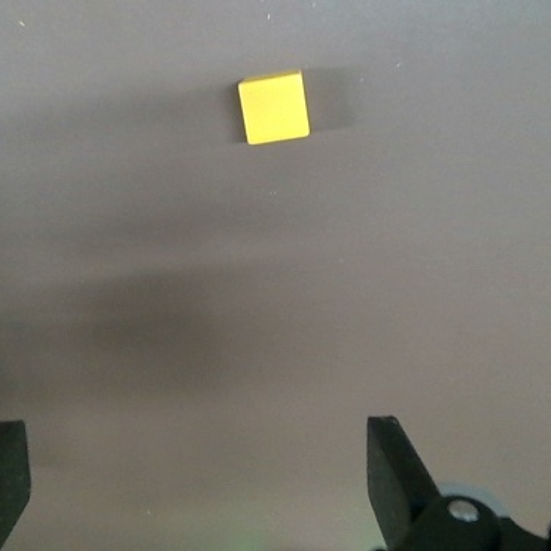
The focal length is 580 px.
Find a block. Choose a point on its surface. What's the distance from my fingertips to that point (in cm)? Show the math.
Where the fingertips would meet: pixel (198, 428), depth: about 16.4 cm
Block: pixel (273, 97), depth: about 45.7 cm
Forward = object depth - fingertip depth = 45.7 - 16.4 = 29.3 cm
Right of the fingertips: about 4.0 cm
Down from the fingertips: about -15.5 cm
Total distance = sqrt(forward^2 + right^2 + down^2) = sqrt(29.3^2 + 4.0^2 + (-15.5)^2) = 33.4 cm
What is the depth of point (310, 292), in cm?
55.0
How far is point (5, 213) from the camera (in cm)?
56.0
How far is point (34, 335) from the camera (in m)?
0.601
